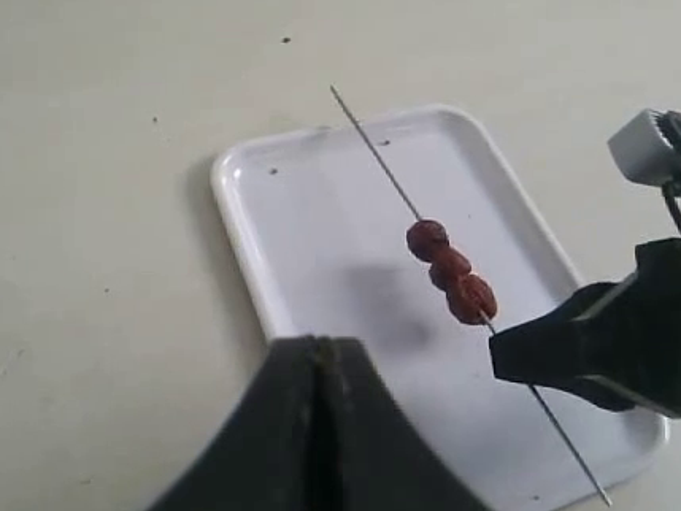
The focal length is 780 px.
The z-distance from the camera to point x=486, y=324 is 45 cm.
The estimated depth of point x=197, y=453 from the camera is 39 cm.
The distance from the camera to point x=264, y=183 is 49 cm.
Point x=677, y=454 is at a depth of 44 cm.
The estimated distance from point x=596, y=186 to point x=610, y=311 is 23 cm.
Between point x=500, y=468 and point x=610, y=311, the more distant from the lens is point x=500, y=468.
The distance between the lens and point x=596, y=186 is 54 cm.
